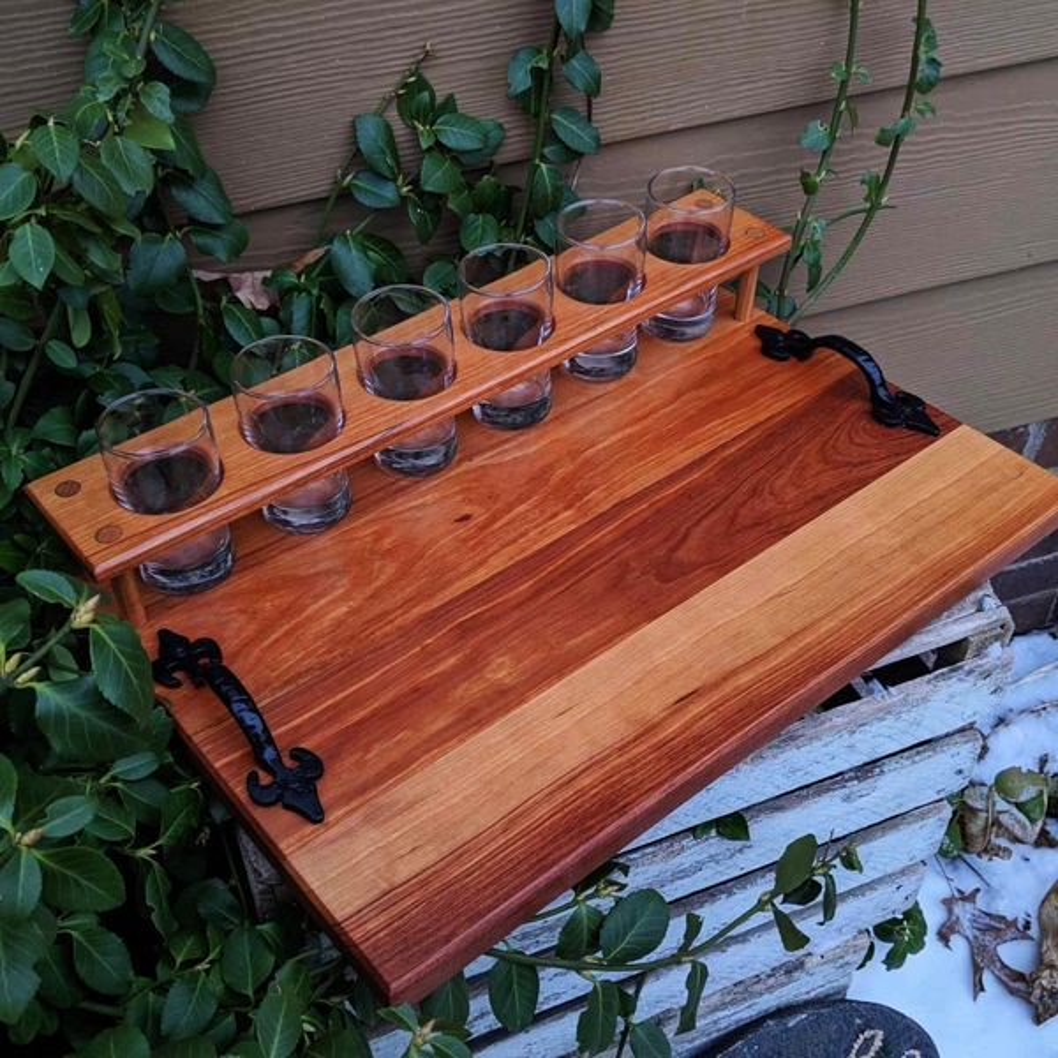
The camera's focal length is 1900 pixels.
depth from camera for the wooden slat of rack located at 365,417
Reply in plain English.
The wooden slat of rack located at 365,417 sits about 36.4 in away.
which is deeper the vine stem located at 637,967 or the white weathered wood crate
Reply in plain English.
The white weathered wood crate.
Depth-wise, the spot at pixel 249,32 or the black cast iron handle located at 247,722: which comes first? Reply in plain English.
The black cast iron handle located at 247,722 sits closer.
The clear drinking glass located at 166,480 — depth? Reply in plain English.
That's 34.8 in.
